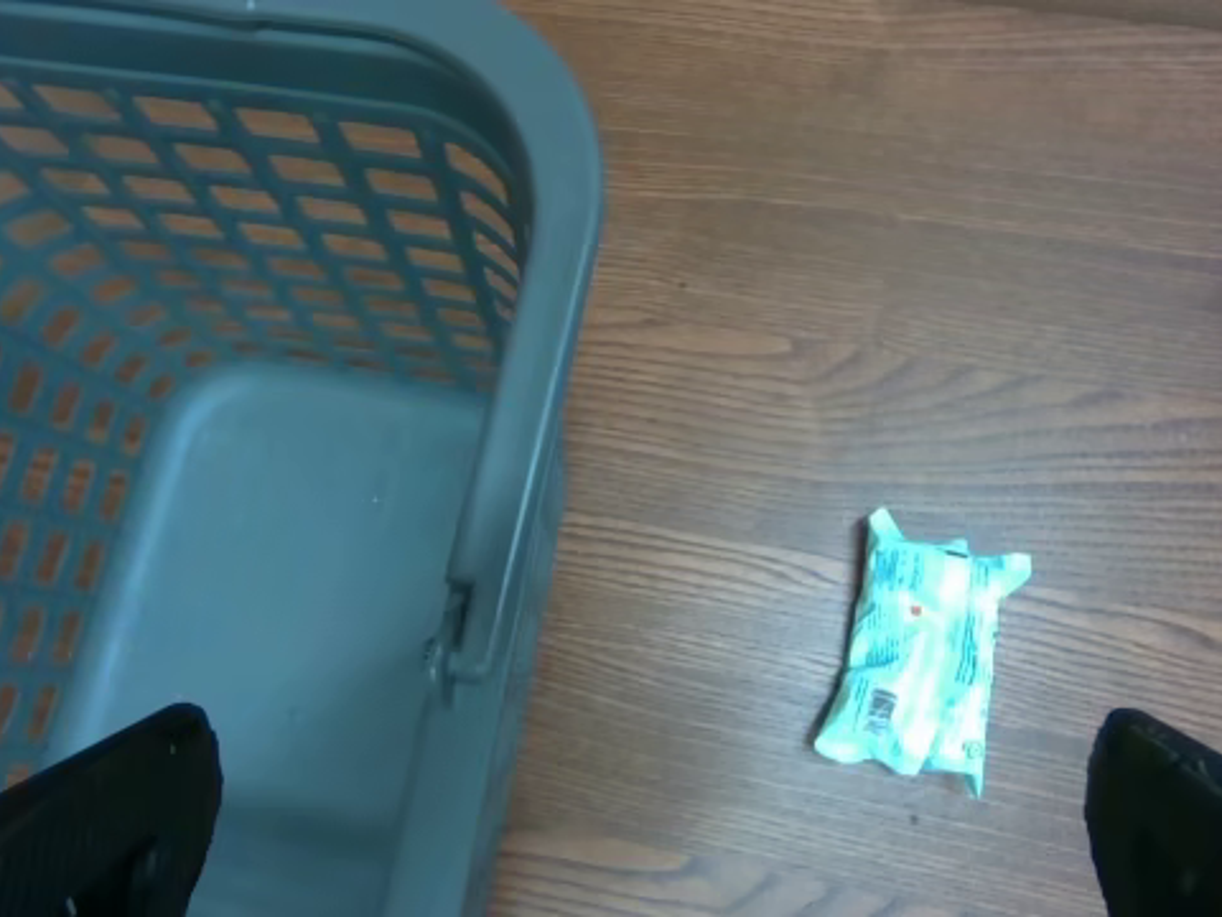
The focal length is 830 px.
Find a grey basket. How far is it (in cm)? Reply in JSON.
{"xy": [212, 220], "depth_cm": 32.1}
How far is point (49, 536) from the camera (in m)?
0.399
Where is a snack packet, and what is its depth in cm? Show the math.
Position in the image: (907, 717)
Edge pixels: (897, 769), (951, 544)
Size in the image = √((951 − 897)² + (769 − 544)²) = 231 px
Real size ≈ 11.7 cm
Distance from the camera = focal length × real size / size in the image = 830 × 11.7 / 231 = 42.0 cm
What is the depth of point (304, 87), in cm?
23.6
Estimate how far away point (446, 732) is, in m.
0.175
